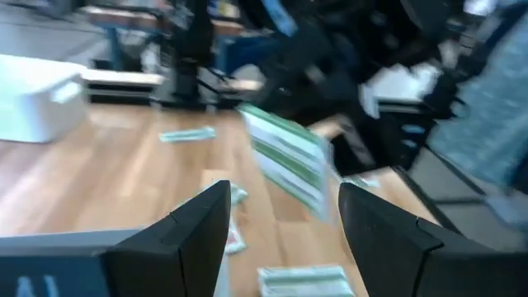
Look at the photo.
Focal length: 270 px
how far r the fingers from the green-and-white bandage strip at x=318, y=280
(Unit: cm) Answer in a sentence.
That's about 20.5cm.
